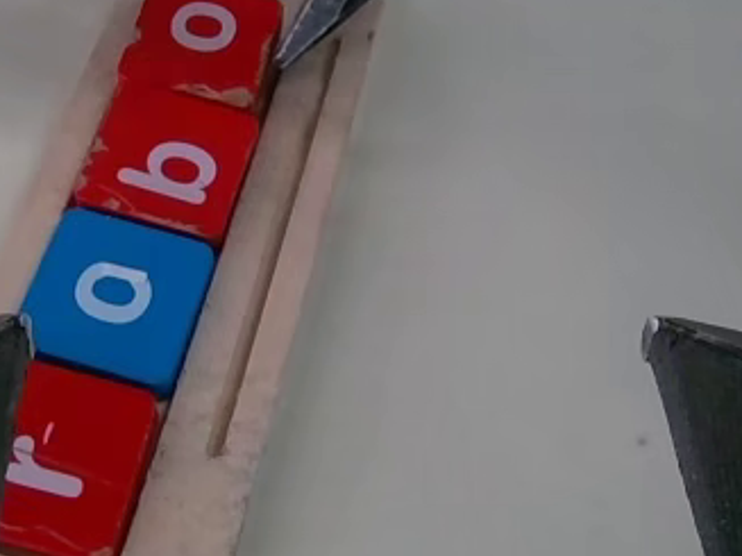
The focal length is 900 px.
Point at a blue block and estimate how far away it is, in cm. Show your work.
Location: (114, 296)
Edges: (37, 270), (194, 323)
Size in the image = sqrt((194 - 37)^2 + (323 - 270)^2) = 166 px
True size: about 3.2 cm
Depth = focal length * true size / size in the image = 900 * 3.2 / 166 = 17.3 cm
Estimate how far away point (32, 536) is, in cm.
14.9
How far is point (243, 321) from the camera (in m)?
0.175
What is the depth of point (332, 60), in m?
0.206
